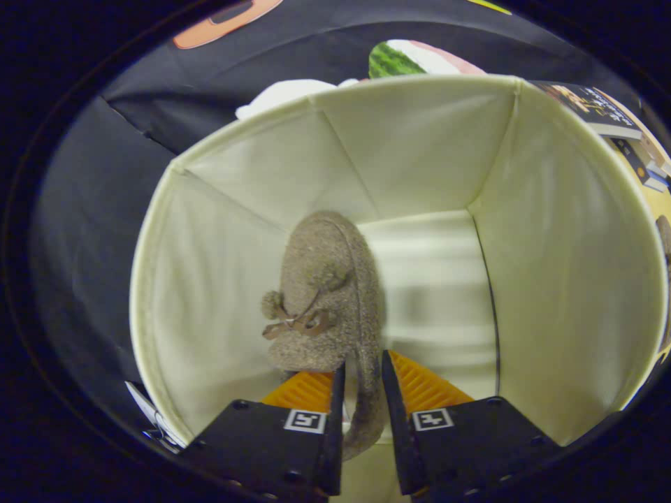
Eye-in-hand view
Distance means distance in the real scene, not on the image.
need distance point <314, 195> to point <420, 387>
155 mm
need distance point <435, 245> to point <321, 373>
149 mm
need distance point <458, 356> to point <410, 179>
161 mm
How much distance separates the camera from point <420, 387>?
81 mm
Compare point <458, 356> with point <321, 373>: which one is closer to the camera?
Point <321, 373>
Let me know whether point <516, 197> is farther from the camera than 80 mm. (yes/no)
Yes
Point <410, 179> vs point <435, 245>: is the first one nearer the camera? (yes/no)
Yes
